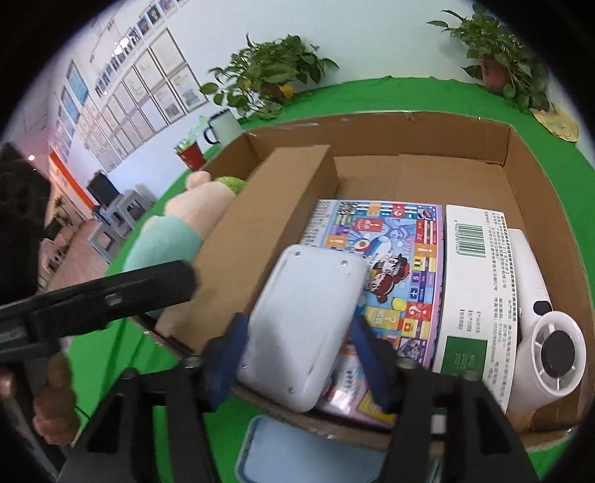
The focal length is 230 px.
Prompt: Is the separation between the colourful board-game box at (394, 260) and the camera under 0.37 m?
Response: Yes.

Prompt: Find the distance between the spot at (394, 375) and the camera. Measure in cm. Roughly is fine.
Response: About 6 cm.

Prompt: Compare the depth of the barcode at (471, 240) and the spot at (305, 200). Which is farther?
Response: The spot at (305, 200).

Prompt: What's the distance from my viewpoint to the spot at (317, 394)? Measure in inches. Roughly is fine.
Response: About 4 in.

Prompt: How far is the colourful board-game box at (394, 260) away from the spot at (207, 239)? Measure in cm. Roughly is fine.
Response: About 17 cm.

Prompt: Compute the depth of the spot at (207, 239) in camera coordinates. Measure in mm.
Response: About 206 mm.

